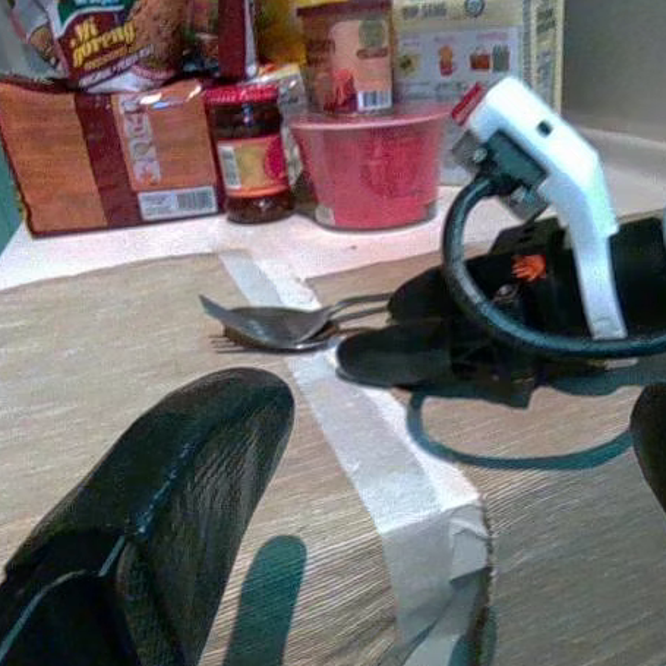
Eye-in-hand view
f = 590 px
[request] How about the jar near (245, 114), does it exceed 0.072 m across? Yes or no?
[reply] No
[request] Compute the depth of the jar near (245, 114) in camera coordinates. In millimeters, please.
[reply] 462
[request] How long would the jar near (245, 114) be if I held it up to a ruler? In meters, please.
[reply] 0.105
